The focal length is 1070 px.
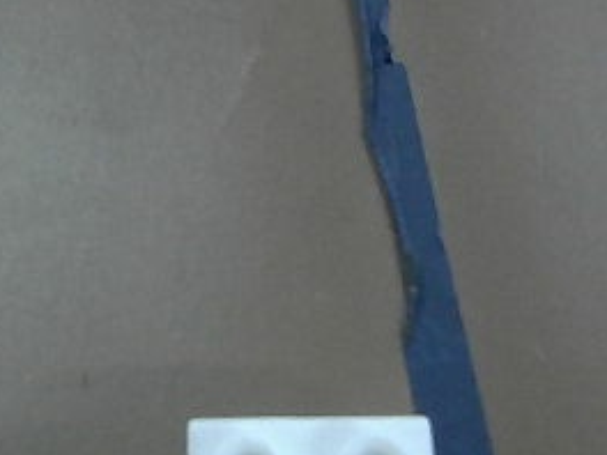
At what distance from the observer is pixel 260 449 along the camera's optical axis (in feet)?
0.454

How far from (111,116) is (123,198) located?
17mm

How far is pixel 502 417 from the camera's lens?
0.548ft

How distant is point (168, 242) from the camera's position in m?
0.178

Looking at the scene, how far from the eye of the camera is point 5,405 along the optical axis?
0.165m

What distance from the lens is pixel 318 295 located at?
17.5 cm

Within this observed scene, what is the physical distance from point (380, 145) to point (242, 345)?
0.043 metres

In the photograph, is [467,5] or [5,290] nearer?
[5,290]

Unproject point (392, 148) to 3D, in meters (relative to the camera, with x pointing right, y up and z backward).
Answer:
(0.015, 0.014, -0.187)

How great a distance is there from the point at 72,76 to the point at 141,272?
0.137 ft

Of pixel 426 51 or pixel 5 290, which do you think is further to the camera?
pixel 426 51

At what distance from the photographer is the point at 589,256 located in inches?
7.04

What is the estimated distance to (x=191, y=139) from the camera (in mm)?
187

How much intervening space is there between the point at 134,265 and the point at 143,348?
0.047ft

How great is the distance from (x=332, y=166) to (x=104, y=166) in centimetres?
3.9

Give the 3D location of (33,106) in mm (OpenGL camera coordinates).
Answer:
(-49, 22, -189)

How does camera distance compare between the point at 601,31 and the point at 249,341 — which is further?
the point at 601,31

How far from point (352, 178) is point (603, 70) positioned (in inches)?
1.95

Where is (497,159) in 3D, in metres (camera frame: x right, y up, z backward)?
(0.033, 0.012, -0.186)

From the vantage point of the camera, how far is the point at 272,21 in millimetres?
198

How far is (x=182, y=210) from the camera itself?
0.180 m
